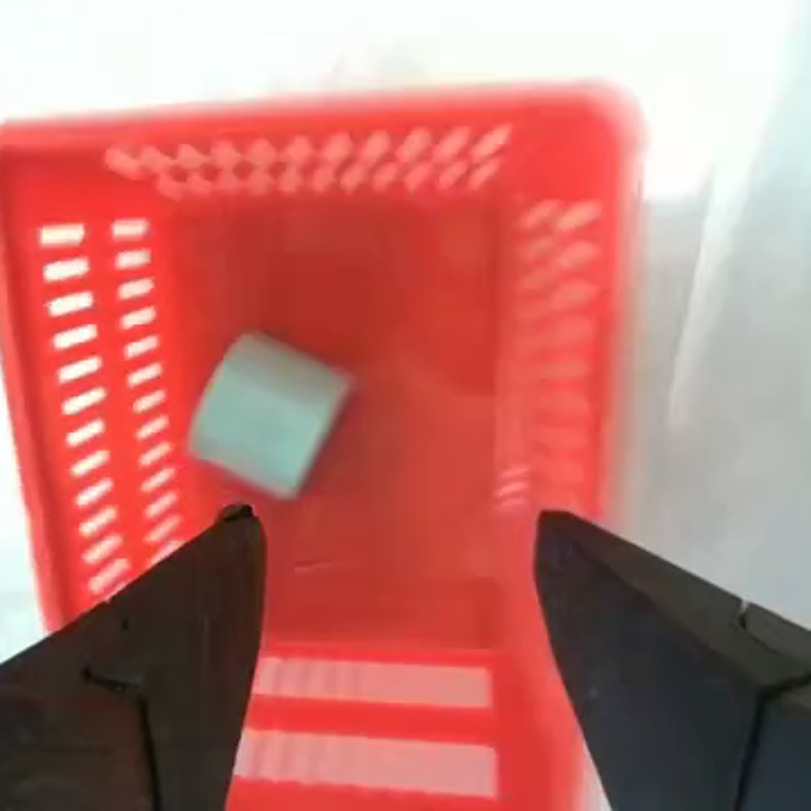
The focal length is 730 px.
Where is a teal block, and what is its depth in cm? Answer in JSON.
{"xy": [269, 413], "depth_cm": 17.5}
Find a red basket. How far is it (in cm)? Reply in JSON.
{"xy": [287, 138], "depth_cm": 12.5}
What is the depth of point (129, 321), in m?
0.173
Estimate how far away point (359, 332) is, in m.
0.184
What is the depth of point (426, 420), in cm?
18.7
